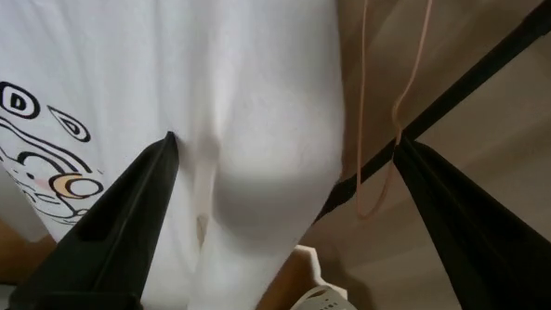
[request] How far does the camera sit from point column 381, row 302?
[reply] It's 105.6 cm away.
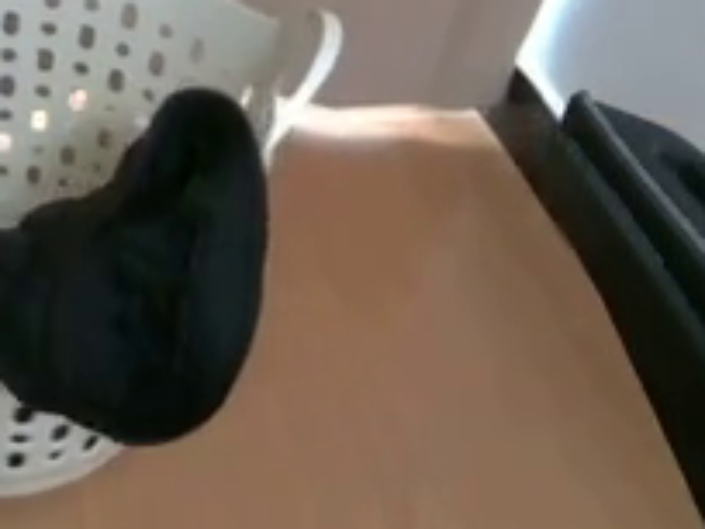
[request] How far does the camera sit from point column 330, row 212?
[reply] It's 126.9 cm away.
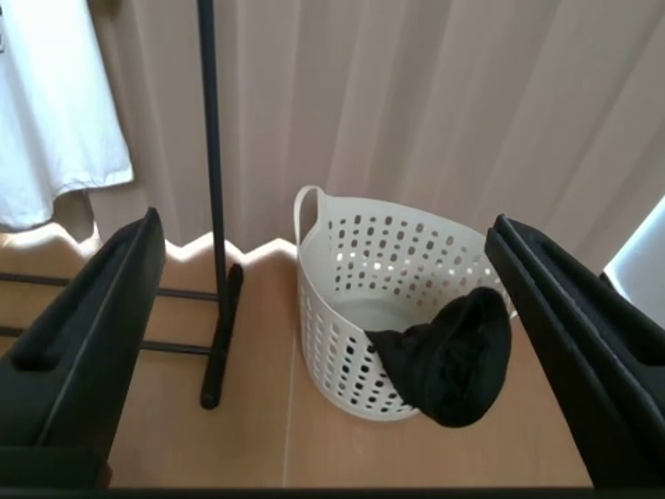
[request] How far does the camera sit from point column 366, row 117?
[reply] It's 99.0 cm away.
